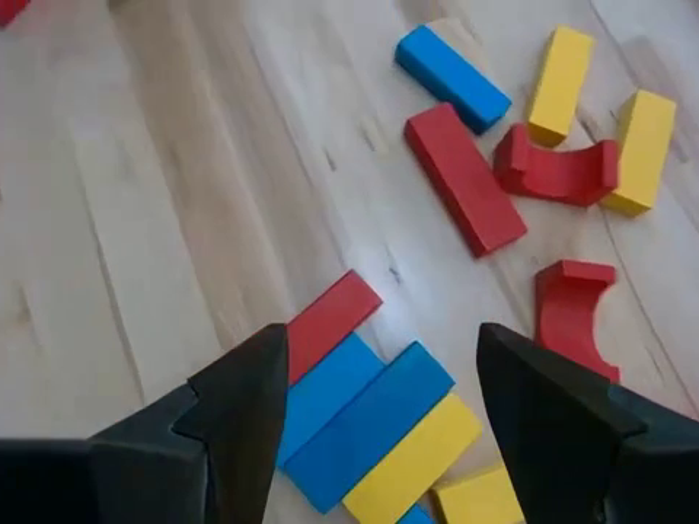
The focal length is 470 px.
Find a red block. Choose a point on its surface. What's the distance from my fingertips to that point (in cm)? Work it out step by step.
Where the fingertips would meet: pixel (383, 344), depth ~ 10.9 cm
Red block: pixel (478, 203), depth ~ 26.3 cm
Ahead = object depth - fingertip depth = 26.3 - 10.9 = 15.4 cm
Right of the fingertips ~ 6.8 cm
Down from the fingertips ~ -5.2 cm
Distance = sqrt(ahead**2 + right**2 + down**2) = sqrt(15.4**2 + 6.8**2 + (-5.2)**2) = 17.6 cm
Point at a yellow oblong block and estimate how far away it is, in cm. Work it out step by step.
Position in the image: (555, 99)
Opposite edges: (538, 81), (579, 93)
Span in the image = sqrt((579 - 538)**2 + (93 - 81)**2) = 43 px
Physical span ~ 2.6 cm
Distance = focal length * physical span / span in the image = 470 * 2.6 / 43 = 28.4 cm
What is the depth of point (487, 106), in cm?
27.8
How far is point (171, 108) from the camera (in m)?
0.281
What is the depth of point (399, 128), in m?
0.288
